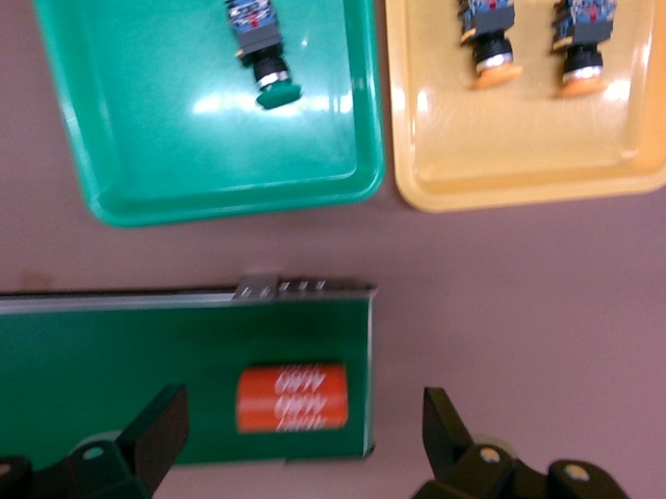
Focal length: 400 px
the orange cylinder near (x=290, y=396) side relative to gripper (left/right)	left
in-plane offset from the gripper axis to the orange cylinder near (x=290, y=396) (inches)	left: 1; down: 3
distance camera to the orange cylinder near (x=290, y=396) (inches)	12
